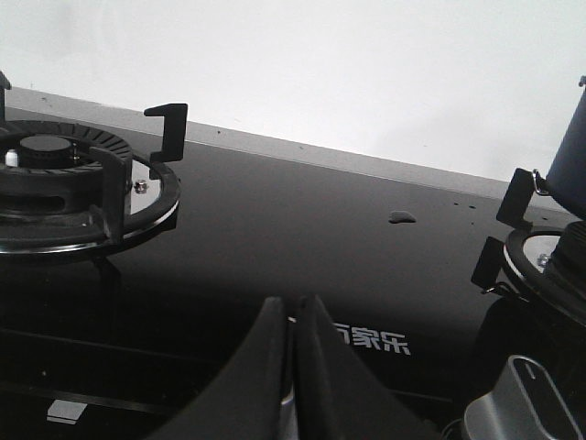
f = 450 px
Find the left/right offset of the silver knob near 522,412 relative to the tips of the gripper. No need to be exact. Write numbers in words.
Right nine centimetres.
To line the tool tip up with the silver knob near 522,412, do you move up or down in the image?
Down.
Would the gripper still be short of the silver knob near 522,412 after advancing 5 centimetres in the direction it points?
No.
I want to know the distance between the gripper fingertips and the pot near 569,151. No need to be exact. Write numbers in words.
Twenty-eight centimetres.
